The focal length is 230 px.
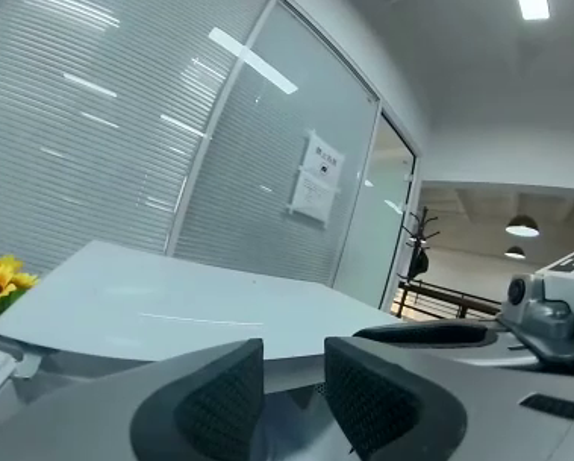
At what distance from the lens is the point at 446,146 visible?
2.134 meters

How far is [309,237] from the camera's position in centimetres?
133.1

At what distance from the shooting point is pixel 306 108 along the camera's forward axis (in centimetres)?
117.7

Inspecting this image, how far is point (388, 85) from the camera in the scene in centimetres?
166.7

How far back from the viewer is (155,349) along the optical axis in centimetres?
10.5

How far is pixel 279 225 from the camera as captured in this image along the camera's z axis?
1180 millimetres

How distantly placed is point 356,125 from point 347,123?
104mm

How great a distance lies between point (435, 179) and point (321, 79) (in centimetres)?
170.5

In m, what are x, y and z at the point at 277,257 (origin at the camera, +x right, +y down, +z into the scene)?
(-0.048, 0.141, 1.205)

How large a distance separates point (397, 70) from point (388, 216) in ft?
4.578

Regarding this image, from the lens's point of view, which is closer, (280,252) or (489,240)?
(280,252)

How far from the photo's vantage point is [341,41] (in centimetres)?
127.0

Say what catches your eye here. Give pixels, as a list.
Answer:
- glass turntable (297, 432)

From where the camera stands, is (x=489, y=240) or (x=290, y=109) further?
(x=489, y=240)

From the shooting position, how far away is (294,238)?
4.138ft

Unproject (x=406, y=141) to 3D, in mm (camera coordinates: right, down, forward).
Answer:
(1176, -876, 2007)

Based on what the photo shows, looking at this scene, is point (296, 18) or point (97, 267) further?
point (296, 18)

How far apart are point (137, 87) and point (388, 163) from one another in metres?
1.895
